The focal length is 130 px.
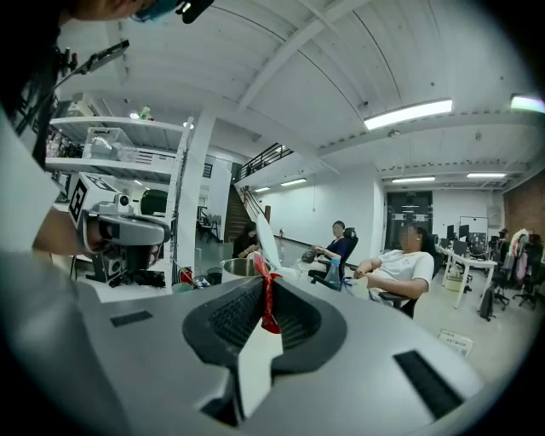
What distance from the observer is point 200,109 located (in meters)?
1.489

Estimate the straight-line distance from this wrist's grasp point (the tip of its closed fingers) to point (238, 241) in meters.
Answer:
1.912

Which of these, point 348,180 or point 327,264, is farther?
point 348,180

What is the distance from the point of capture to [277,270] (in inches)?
12.14

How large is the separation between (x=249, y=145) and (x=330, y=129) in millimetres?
3910

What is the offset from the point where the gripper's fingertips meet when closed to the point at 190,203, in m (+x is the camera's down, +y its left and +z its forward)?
(-0.191, 0.964, 1.265)

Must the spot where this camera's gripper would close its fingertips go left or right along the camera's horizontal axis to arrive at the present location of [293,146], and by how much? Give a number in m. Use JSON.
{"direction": "right", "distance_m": 0.438}

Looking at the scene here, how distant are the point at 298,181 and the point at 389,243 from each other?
4.418m

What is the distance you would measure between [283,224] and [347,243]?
385.6 cm

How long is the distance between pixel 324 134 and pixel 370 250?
2.975 meters

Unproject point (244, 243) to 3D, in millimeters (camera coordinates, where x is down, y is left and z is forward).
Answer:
(444, 412, 1892)

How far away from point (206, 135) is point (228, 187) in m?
2.120

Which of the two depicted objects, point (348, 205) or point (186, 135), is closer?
point (186, 135)

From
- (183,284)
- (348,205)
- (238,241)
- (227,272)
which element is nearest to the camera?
(227,272)

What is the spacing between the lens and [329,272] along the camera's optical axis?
0.427 m

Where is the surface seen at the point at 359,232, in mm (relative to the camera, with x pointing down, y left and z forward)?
(462, -2336, 3009)

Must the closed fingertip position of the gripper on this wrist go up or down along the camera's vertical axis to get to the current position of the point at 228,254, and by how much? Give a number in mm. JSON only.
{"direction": "down", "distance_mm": 839}

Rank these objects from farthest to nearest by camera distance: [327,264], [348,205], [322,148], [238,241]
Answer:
1. [348,205]
2. [322,148]
3. [238,241]
4. [327,264]

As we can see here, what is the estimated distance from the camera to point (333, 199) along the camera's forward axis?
12.211 feet

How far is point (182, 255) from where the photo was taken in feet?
4.300

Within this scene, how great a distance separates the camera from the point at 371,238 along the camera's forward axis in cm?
275.5

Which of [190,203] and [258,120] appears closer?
[190,203]

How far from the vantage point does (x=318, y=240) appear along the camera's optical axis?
4020 mm

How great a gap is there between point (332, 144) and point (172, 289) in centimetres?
367.9

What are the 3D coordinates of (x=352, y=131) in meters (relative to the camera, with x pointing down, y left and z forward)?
(-1.585, -1.524, 1.953)

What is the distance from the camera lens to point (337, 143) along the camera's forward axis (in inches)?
94.45

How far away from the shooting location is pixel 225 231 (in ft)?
11.601
